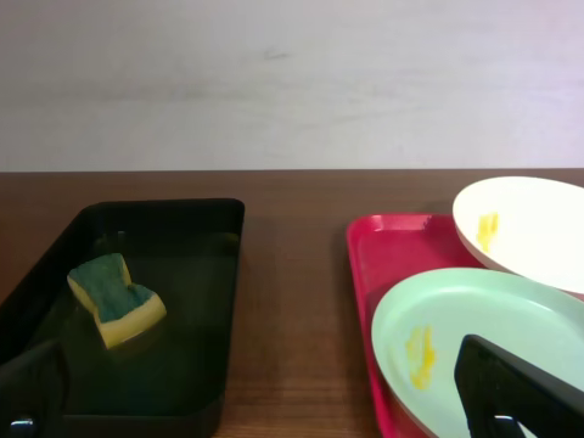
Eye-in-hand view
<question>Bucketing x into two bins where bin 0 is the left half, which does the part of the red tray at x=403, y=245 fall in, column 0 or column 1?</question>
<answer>Column 1</answer>
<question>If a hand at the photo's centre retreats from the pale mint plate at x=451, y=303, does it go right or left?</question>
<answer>Left</answer>
